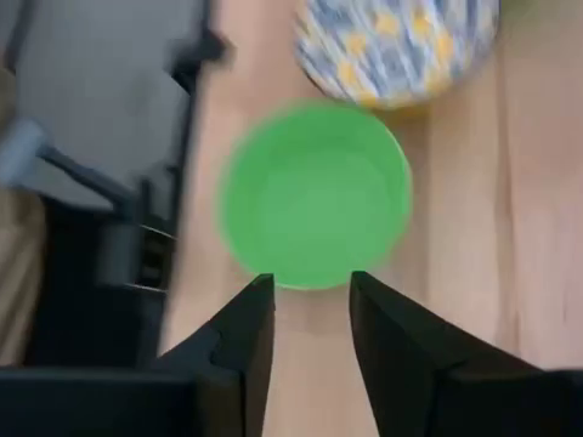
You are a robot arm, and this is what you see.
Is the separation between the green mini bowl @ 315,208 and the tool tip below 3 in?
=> No
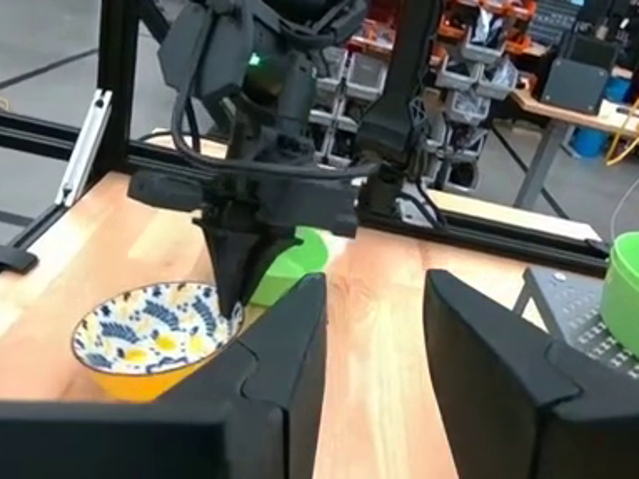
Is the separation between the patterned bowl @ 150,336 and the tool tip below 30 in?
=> Yes
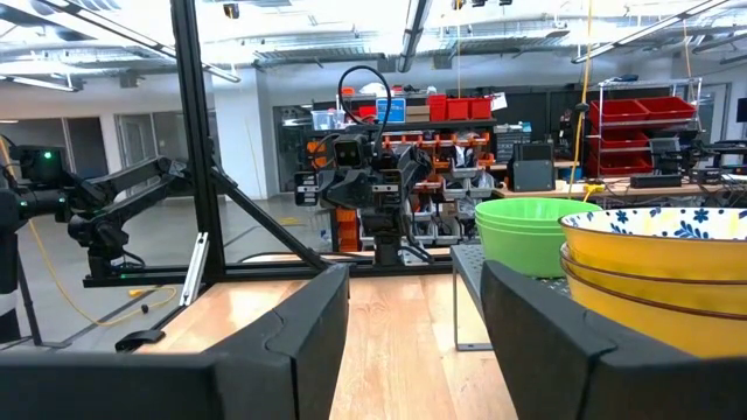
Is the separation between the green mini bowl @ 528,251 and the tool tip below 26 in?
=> Yes
